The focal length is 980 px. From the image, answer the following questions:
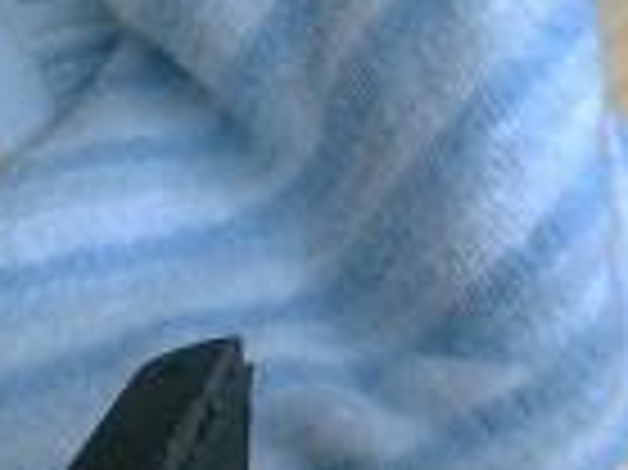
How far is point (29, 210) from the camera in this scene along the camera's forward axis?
16.3 cm

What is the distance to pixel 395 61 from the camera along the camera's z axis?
150mm

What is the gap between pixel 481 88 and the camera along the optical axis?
141mm

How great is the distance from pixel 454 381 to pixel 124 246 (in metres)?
0.060

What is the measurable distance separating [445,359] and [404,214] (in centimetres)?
2.2

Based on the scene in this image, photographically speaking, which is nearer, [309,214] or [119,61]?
[309,214]

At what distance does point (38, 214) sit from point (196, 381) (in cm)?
8.0

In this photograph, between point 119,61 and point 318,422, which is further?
point 119,61

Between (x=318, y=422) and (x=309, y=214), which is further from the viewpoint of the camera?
(x=309, y=214)

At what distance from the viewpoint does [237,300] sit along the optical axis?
0.157 meters

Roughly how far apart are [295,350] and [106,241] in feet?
0.126

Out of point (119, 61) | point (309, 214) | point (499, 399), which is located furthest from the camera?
point (119, 61)

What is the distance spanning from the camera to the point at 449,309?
0.141 metres

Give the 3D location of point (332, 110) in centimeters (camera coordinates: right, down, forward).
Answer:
(0.3, -1.9, 15.8)

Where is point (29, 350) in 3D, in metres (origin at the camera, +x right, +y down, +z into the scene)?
(-0.043, 0.018, 0.152)

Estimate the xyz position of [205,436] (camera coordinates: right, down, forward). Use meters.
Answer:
(-0.010, 0.018, 0.087)

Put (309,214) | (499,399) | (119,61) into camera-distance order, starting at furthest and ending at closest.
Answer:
(119,61) → (309,214) → (499,399)

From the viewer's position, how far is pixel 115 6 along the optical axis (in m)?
0.182

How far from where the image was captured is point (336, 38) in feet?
0.516

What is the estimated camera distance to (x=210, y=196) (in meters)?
0.170

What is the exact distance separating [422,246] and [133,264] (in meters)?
0.049

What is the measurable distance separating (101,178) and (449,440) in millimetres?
74

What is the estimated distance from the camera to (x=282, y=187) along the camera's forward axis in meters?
0.167
